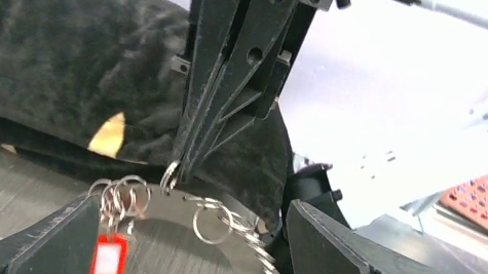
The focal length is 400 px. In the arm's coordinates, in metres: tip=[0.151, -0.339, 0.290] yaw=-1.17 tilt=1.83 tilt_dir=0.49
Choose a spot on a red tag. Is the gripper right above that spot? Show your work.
Red tag: pixel (109, 261)
Going straight down, the gripper lands: below the picture
Offset right in the picture ≈ -0.019 m
Offset up in the picture ≈ 0.061 m
Picture right, in the arm's axes = (cos(yaw), sin(yaw)) = (cos(-1.17), sin(-1.17)) = (0.390, -0.921)
Picture up, in the arm's axes = (-sin(yaw), cos(yaw)) = (0.921, 0.390)
Move = offset right * picture right + offset up * picture up = -0.019 * (0.390, -0.921) + 0.061 * (0.921, 0.390) = (0.049, 0.041) m
Goal = tip + move = (0.151, -0.339) + (0.049, 0.041) = (0.200, -0.298) m
Length of the move = sqrt(0.049^2 + 0.041^2) = 0.064 m
Lined up (within 0.02 m)? 0.064 >= 0.02, so no
